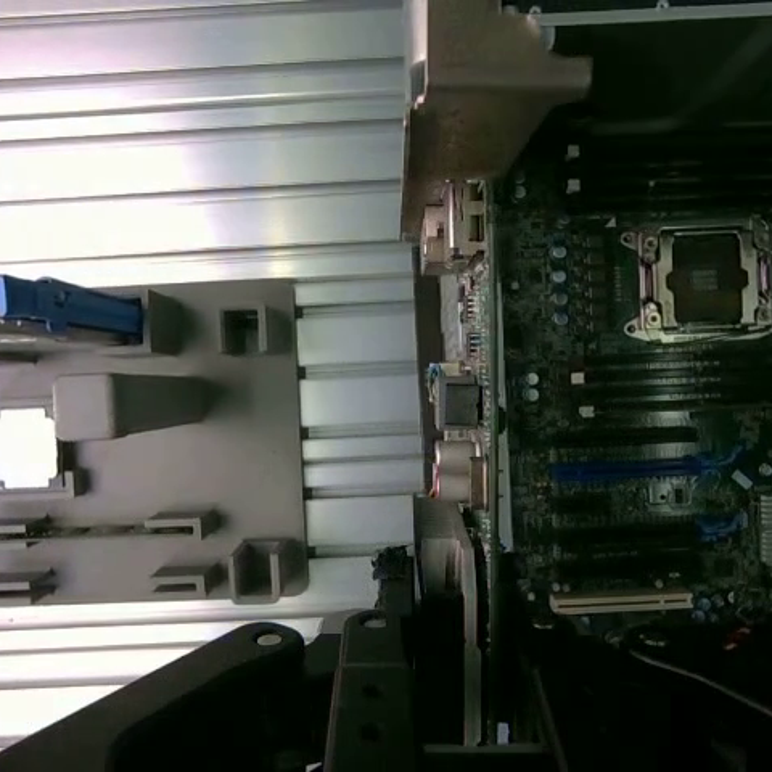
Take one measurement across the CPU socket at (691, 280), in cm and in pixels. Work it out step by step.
Actual span ≈ 8.2 cm
Endpoints: (638, 283), (770, 278)
Span in the image = √((770 - 638)² + (283 - 278)²) = 132 px
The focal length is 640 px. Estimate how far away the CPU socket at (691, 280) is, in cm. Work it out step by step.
Depth = focal length × actual span / span in the image = 640 × 8.2 / 132 = 39.8 cm
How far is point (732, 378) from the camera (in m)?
0.392
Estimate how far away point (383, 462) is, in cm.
41.6
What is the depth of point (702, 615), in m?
0.392
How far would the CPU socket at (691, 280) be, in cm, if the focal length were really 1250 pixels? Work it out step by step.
Depth = focal length × actual span / span in the image = 1250 × 8.2 / 132 = 77.7 cm
